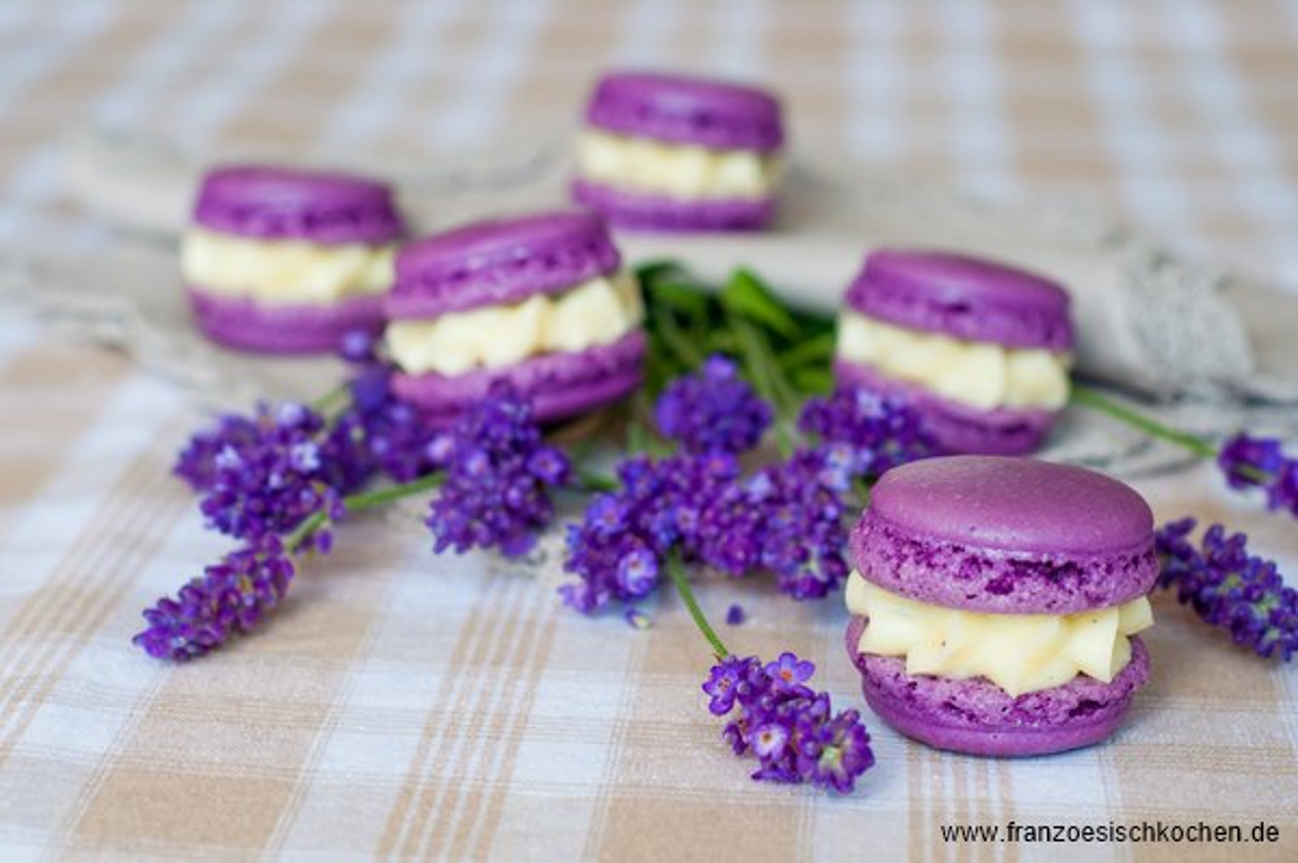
estimated depth of the purple macaron at [1002, 574]: 42.0 centimeters
pixel [1032, 364] camera distance: 53.4 centimeters
distance camera to the lavender sprig at [247, 582]: 46.9 centimeters
depth excess of the green lavender stem at [360, 507] over the macaron bottom shell at [994, 706]: 7.4 centimeters
the lavender flower at [641, 526] depth: 47.9 centimeters
